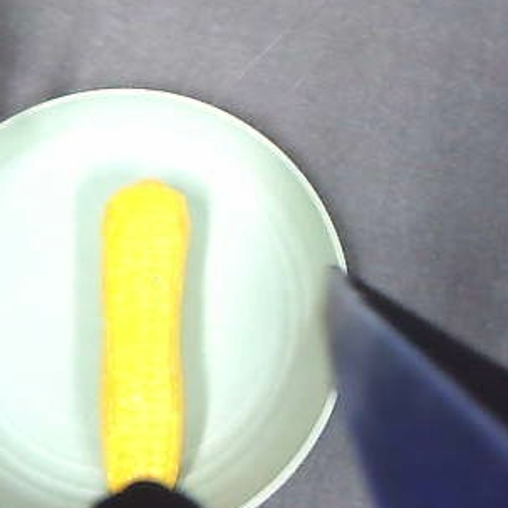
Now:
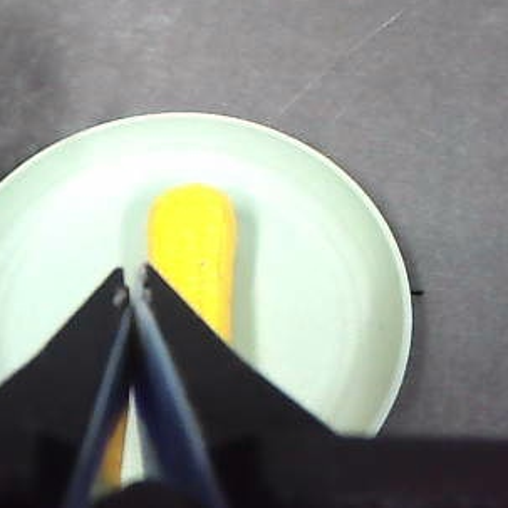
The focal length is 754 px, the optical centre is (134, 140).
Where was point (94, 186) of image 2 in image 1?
[46, 162]
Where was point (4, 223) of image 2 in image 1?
out of view
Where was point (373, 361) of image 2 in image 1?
[311, 366]
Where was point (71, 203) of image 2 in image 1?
[22, 181]
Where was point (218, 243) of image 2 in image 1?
[172, 254]
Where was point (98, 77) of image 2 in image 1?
[48, 22]
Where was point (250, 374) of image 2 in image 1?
on the gripper
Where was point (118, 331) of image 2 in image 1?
on the gripper
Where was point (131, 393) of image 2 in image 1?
on the gripper
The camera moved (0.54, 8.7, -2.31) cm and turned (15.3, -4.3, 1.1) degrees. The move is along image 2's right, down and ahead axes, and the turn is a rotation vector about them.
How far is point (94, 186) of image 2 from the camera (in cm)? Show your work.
Same point in image 1: (46, 162)
Lens distortion: small
With the camera's turn undone = (46, 162) rotated by (-15.3, 4.3, -1.1) degrees = (103, 371)
Shift in y = 371 − 186 = 185 px
Pixels from centre = 371 − 140 = 231 px
Depth = (focal length × move down − pixels from centre × move ahead) / shift = (754 × 8.7 − 231 × (-2.31)) / 185 = (6559.8 − (-533.61)) / 185 = 7093.41 / 185 = 38.3 cm
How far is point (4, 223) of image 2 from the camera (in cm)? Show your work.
Same point in image 1: out of view, so can't triangulate
Estimated depth ≈ 36.6 cm
